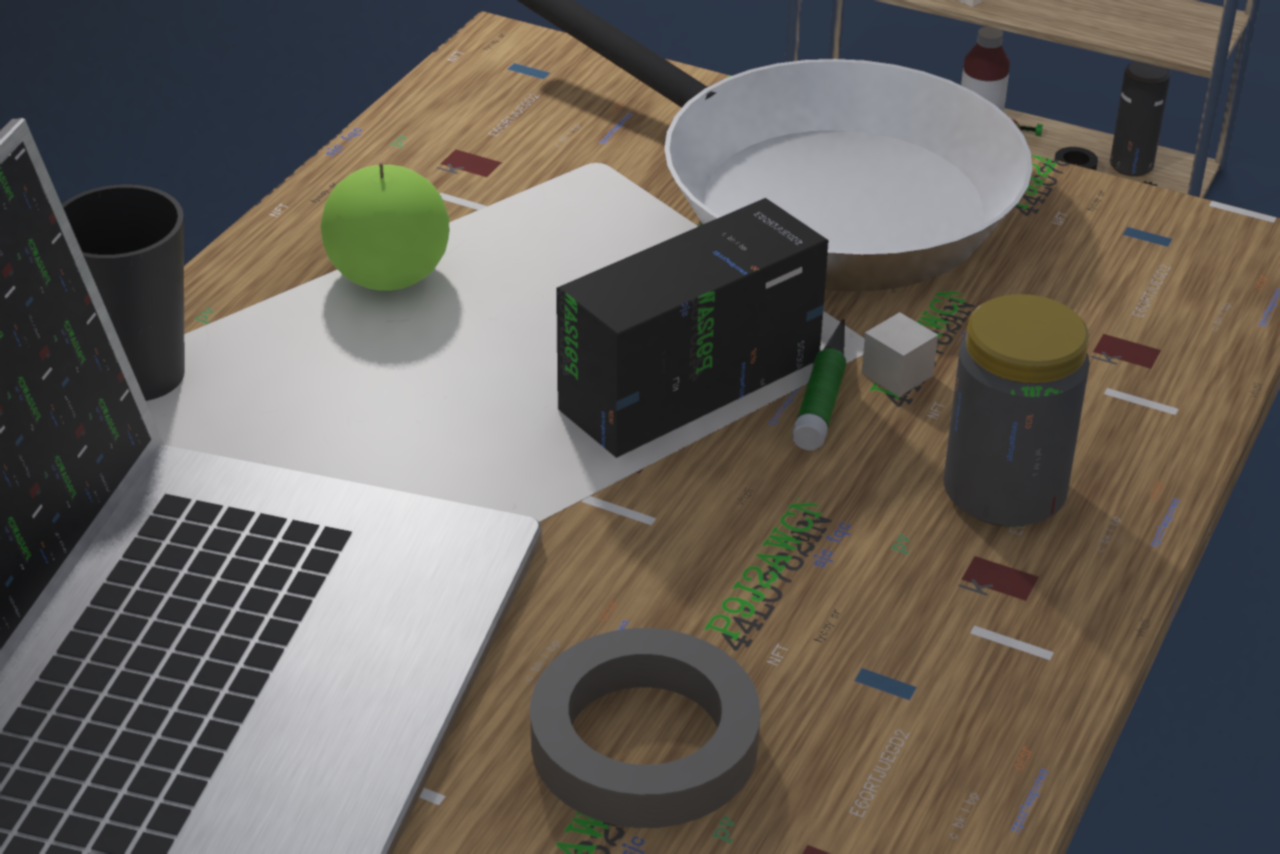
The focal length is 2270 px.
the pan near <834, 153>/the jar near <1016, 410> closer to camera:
The jar.
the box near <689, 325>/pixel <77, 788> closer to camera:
Pixel <77, 788>.
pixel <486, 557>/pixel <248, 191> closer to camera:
Pixel <486, 557>.
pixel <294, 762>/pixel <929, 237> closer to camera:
Pixel <294, 762>.
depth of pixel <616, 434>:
4.3ft.
